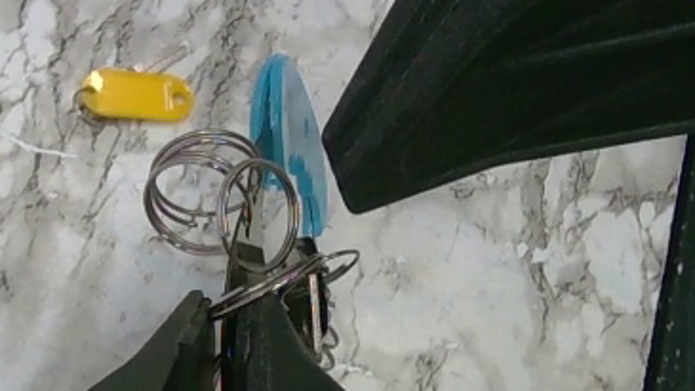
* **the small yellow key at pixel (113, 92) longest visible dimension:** 4.8cm
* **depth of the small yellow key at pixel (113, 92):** 31.4cm
